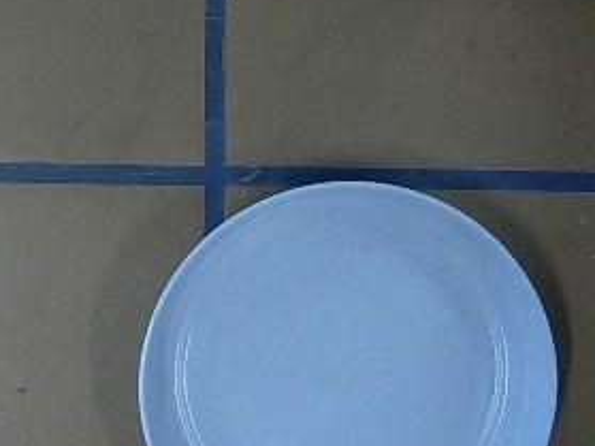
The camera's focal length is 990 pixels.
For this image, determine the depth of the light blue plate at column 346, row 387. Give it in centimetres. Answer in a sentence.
The camera sees the light blue plate at column 346, row 387 at a depth of 51.2 centimetres.

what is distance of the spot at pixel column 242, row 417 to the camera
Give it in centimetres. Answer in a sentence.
In camera coordinates, the spot at pixel column 242, row 417 has a depth of 50.8 centimetres.

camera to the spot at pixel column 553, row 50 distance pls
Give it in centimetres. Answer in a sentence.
The spot at pixel column 553, row 50 appears at a camera distance of 50.0 centimetres.

